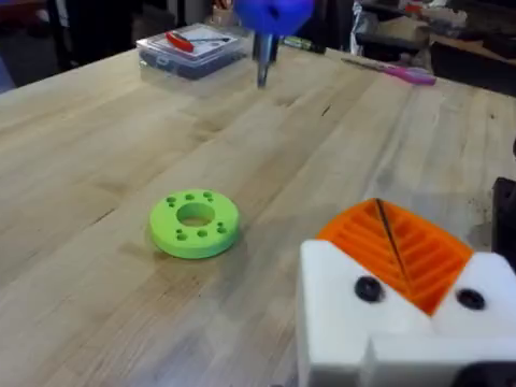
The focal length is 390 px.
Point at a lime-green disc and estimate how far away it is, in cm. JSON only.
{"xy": [195, 216], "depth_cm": 41.4}
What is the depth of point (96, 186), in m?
0.440
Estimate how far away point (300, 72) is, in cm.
80.2
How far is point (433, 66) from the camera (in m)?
1.754
